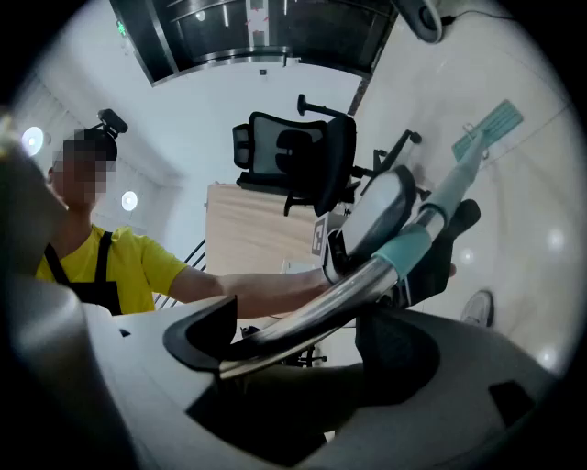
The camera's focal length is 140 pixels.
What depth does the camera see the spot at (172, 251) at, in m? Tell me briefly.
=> The estimated depth of the spot at (172, 251) from the camera is 3.8 meters.
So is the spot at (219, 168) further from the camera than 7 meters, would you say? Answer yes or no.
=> No.
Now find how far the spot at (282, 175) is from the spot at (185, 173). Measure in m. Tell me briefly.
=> Measured point to point, the spot at (185, 173) and the spot at (282, 175) are 4.2 meters apart.
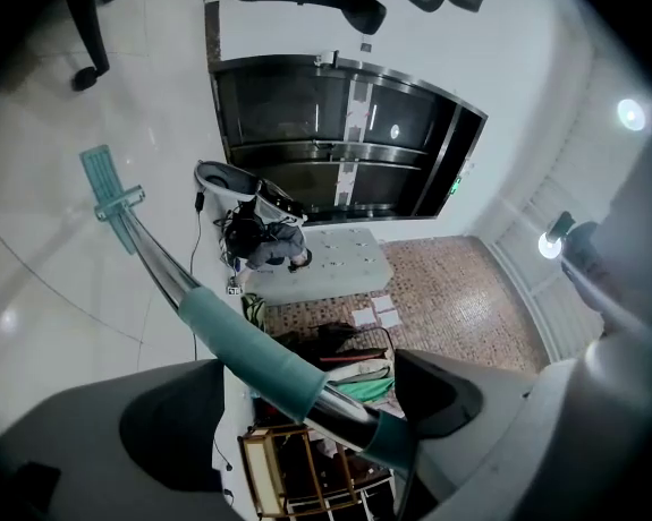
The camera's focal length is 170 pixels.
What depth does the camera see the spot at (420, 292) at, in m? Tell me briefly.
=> The estimated depth of the spot at (420, 292) from the camera is 2.6 meters.
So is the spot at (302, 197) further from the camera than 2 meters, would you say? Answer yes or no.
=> Yes.
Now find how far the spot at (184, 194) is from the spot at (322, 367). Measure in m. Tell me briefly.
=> Measured point to point, the spot at (322, 367) and the spot at (184, 194) are 1.7 meters apart.
